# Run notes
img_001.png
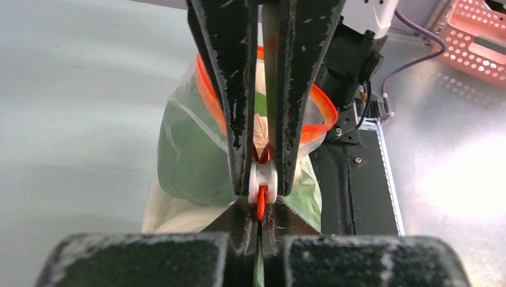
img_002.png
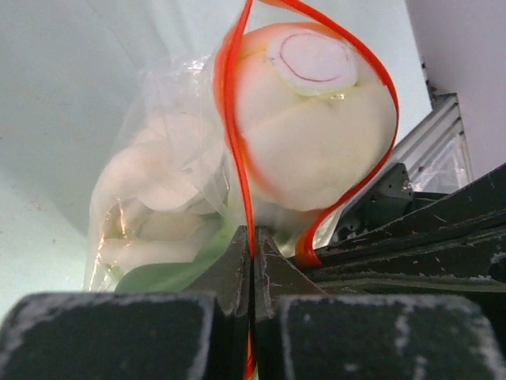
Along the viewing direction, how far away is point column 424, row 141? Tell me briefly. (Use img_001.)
Maybe 47.8 centimeters.
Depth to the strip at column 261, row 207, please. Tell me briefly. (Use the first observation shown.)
9.9 centimeters, roughly.
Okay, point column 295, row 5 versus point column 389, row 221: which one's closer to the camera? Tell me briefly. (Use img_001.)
Point column 295, row 5, by the look of it.
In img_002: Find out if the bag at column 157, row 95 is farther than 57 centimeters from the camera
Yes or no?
No
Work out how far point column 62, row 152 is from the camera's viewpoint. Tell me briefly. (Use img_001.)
It's 39.7 centimeters away.
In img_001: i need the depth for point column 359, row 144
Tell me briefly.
Point column 359, row 144 sits about 45.4 centimeters away.
